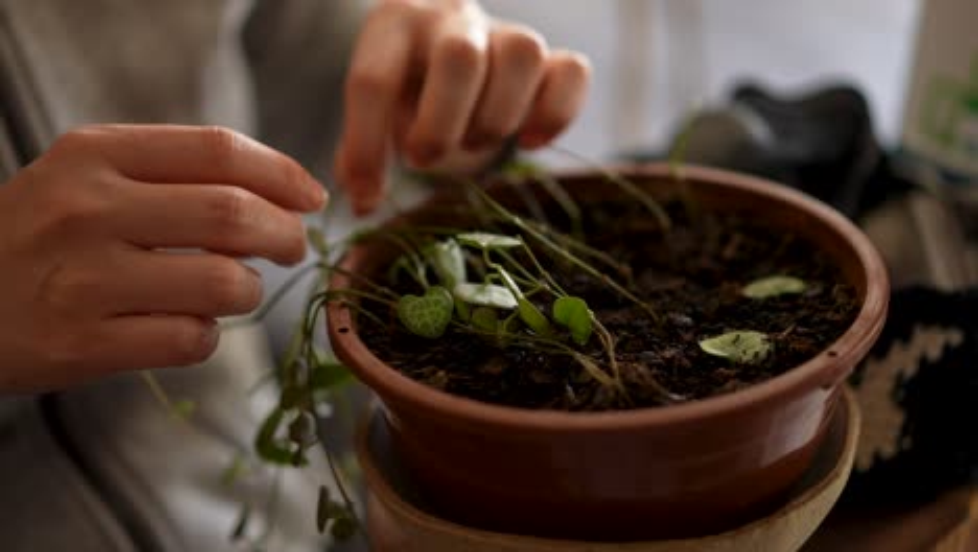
Input: What's the biggest dimension of the clay pot rim? No need to be exact.
Output: Approx. 19 centimeters.
Input: Quick check: width of the terracotta pot seen at 627,446? No need to be exact.
Output: Approx. 18 centimeters.
